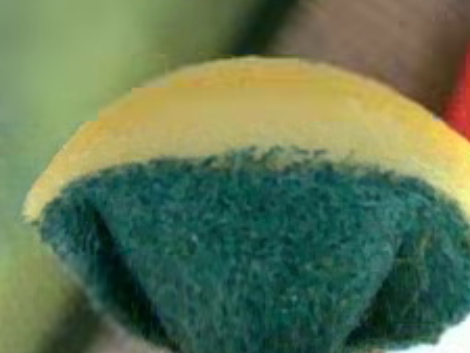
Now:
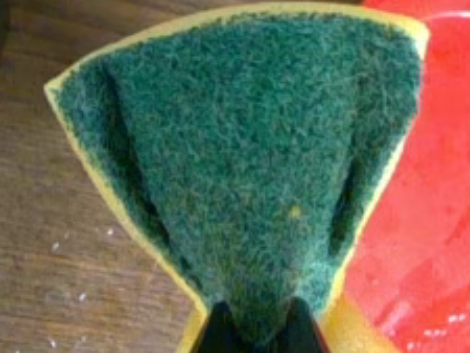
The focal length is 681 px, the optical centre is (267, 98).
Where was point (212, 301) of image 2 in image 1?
on the gripper
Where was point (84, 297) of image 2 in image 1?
hidden
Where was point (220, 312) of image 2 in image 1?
on the gripper
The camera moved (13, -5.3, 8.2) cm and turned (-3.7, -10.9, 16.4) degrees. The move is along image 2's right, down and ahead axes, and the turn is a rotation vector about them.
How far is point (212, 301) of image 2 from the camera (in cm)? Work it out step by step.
Match in image 1: it moves with the camera, so can't triangulate
Depth by eye ≈ 9.1 cm
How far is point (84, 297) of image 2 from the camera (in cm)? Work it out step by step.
Match in image 1: hidden, so can't triangulate
Depth by eye ≈ 19.5 cm
